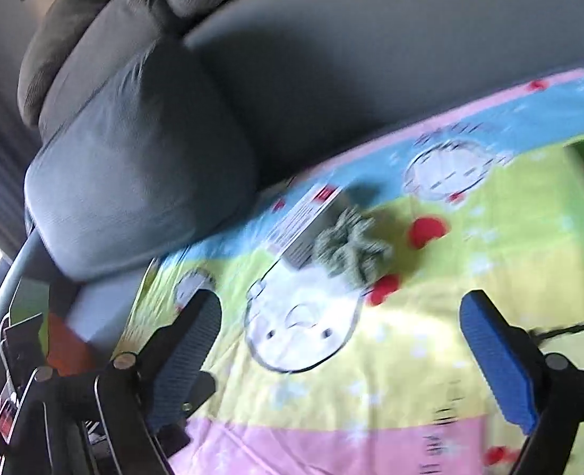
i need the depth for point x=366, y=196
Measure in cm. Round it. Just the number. 37
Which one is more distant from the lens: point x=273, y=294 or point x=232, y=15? point x=232, y=15
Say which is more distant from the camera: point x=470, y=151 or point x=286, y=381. point x=470, y=151
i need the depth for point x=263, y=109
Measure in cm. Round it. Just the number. 54
